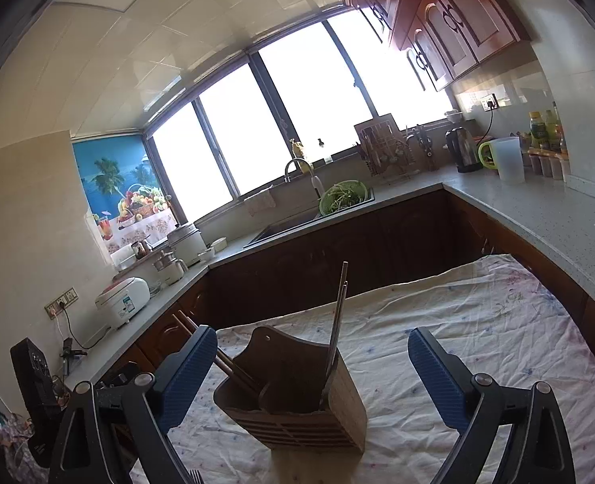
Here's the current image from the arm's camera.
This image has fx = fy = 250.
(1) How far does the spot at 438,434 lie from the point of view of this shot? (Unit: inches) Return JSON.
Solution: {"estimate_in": 7.4}
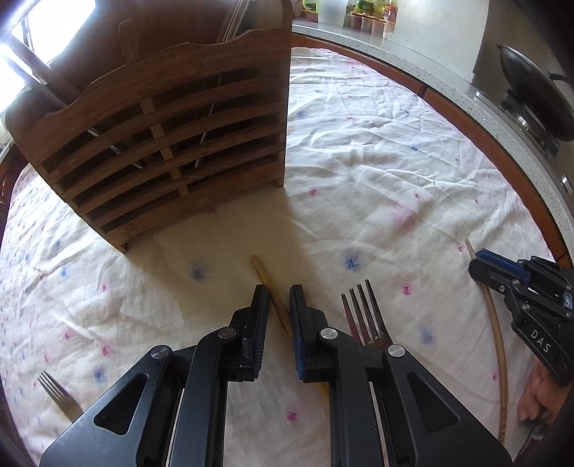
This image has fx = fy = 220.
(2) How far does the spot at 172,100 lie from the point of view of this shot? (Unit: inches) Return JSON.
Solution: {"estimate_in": 3.2}
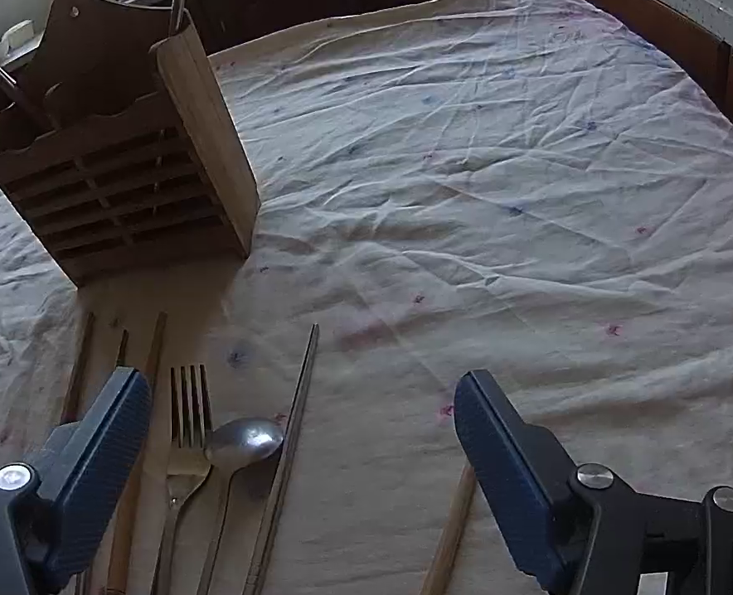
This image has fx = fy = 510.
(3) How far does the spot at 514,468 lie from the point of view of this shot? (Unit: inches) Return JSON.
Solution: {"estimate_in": 3.4}
